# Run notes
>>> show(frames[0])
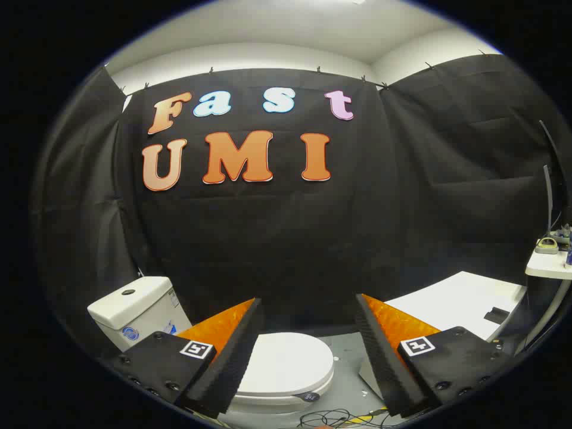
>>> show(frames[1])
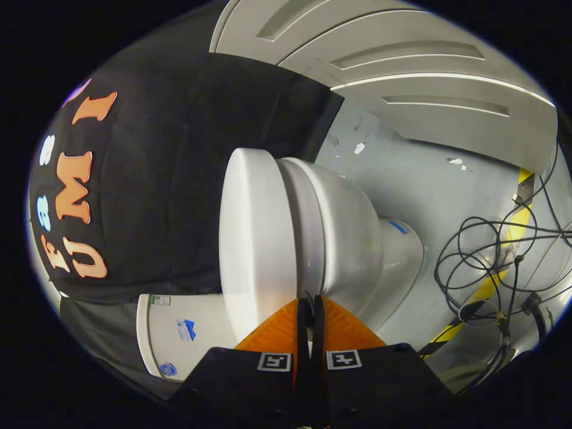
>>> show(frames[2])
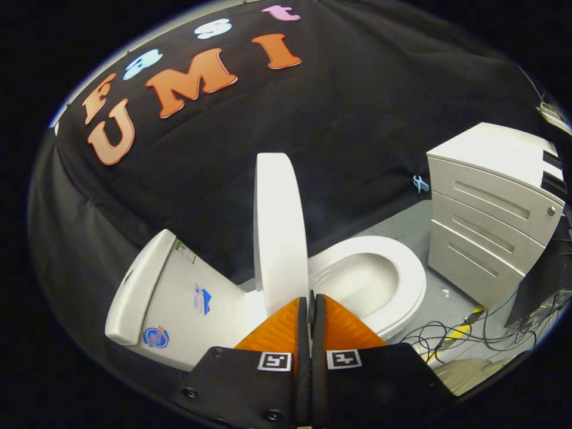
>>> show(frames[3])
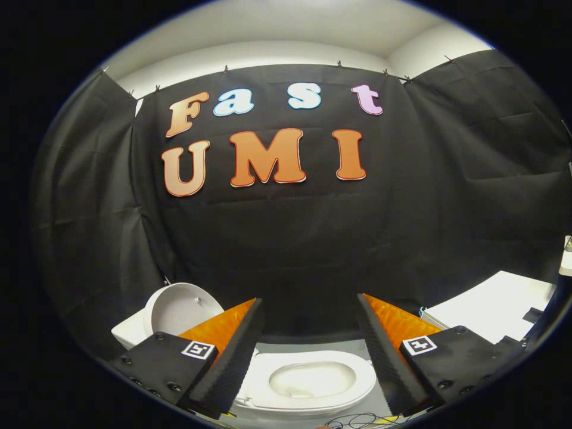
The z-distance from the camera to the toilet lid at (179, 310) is 422 mm.
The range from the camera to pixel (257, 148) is 993 mm.
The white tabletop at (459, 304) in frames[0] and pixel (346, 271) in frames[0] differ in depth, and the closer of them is the white tabletop at (459, 304) in frames[0].
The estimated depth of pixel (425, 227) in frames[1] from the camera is 393 mm.
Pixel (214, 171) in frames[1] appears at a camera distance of 813 mm.
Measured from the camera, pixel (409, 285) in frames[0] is 1099 mm away.
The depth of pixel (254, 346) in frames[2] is 76 mm.
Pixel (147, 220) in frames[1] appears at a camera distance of 755 mm.
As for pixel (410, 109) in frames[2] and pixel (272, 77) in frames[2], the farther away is pixel (410, 109) in frames[2].
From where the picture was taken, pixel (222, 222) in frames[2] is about 1068 mm away.
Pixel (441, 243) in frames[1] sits 341 mm from the camera.
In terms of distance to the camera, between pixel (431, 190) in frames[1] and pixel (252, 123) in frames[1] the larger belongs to pixel (252, 123) in frames[1].
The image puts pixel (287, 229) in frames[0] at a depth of 1112 mm.
